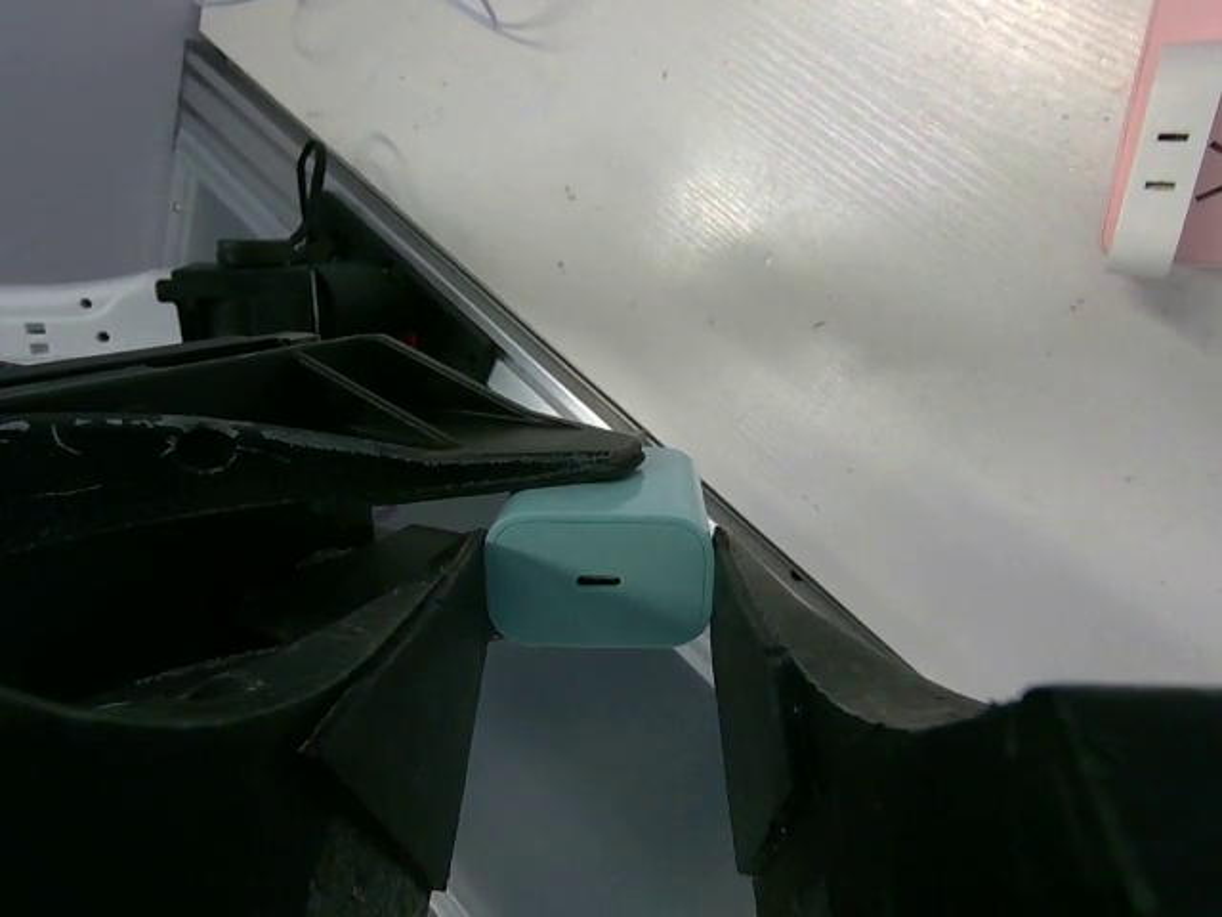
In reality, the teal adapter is 4.1 cm wide.
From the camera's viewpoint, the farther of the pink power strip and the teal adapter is the pink power strip.
